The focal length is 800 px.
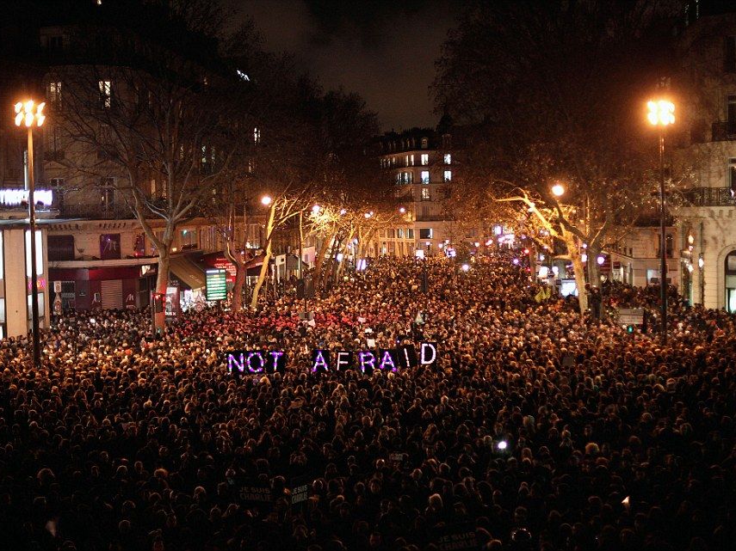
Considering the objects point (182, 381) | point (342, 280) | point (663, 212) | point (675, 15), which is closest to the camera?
point (182, 381)

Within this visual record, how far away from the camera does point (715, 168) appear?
1450 inches

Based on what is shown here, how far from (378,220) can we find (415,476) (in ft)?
188

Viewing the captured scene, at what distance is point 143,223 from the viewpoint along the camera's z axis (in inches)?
1297

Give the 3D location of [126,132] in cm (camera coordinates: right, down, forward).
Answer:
(-1290, -762, 4269)

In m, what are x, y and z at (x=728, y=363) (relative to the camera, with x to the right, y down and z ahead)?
(8.31, 2.02, 18.24)

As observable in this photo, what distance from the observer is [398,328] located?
27691 millimetres

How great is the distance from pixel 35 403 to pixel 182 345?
9234 mm

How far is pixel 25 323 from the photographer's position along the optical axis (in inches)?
1360

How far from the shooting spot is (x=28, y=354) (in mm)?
24640

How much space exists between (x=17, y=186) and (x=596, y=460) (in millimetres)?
29969

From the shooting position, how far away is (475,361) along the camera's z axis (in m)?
19.9

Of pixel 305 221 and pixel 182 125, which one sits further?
pixel 305 221

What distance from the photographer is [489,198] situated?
144ft

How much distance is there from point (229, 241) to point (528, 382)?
1046 inches

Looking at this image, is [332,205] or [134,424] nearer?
[134,424]

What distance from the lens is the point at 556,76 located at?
34.1 metres

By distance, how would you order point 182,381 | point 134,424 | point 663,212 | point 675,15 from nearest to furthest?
point 134,424
point 182,381
point 663,212
point 675,15

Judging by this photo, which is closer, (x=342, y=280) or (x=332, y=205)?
(x=332, y=205)

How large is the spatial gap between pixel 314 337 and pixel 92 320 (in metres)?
11.5

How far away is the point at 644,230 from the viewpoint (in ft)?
163

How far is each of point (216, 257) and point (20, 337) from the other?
85.3 feet

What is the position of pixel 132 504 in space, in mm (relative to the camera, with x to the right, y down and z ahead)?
(-3014, 2927, 10233)
